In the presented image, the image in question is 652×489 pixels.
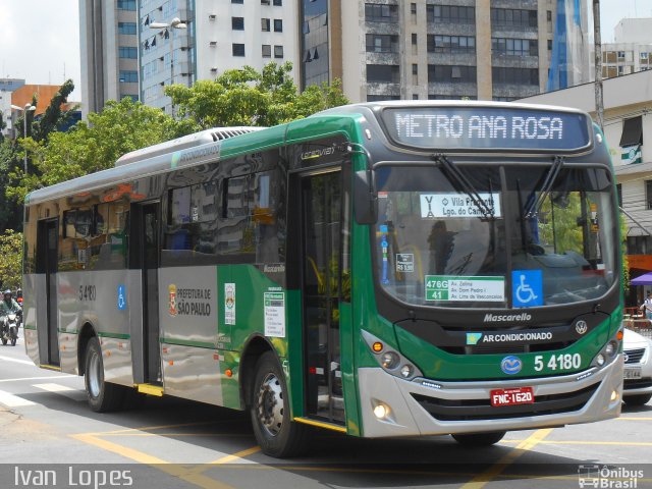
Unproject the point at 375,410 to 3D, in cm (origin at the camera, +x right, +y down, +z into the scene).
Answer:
(38, 129, 899)

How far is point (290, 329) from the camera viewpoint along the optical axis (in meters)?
10.2

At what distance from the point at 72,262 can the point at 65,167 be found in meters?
36.6

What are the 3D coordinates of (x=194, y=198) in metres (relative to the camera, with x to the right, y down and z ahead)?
(-1.41, -0.50, 12.38)

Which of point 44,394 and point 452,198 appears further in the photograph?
point 44,394

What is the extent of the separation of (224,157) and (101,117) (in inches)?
1646

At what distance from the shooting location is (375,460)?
10.5 metres

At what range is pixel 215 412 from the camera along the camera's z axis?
15008 mm

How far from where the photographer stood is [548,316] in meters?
9.37

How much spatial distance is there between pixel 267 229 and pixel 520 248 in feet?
8.16

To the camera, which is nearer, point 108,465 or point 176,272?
point 108,465

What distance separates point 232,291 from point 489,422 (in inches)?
130

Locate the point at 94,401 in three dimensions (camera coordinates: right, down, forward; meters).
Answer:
(-3.09, 2.10, 15.43)

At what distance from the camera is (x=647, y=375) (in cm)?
1464

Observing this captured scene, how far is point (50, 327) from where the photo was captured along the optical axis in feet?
57.4

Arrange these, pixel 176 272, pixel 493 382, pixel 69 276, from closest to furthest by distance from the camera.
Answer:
pixel 493 382, pixel 176 272, pixel 69 276

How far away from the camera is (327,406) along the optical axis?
32.1 ft

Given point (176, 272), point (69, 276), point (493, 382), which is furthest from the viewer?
point (69, 276)

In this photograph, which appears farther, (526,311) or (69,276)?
(69,276)

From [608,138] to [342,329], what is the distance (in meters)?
40.9

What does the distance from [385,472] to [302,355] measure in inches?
49.1

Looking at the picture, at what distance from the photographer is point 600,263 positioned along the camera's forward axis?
9734 millimetres

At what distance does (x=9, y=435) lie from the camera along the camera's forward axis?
12742 millimetres
